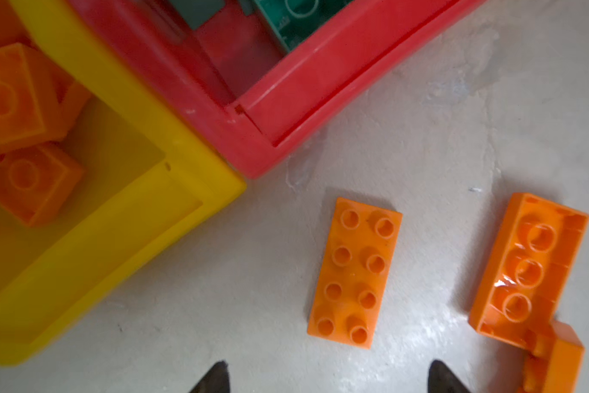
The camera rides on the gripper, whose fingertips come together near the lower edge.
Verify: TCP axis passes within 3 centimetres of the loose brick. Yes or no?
Yes

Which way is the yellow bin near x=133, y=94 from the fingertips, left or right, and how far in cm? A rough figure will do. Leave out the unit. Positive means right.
-5

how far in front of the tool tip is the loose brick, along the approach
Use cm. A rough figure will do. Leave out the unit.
5

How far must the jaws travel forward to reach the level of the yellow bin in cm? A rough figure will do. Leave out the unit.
2

